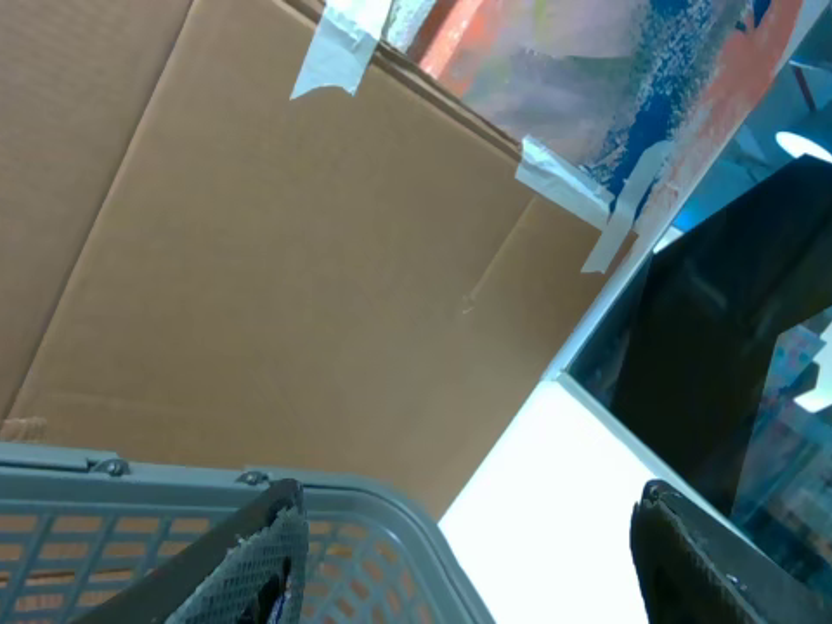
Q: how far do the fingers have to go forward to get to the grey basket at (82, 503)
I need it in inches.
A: 7.4 inches
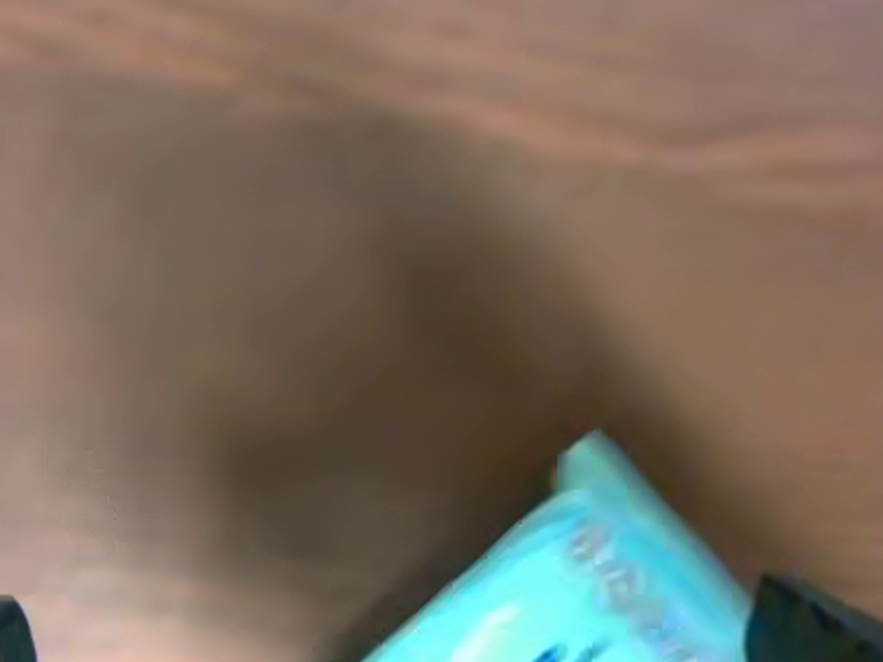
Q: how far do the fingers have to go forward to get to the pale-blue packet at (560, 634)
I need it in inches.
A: 3.0 inches
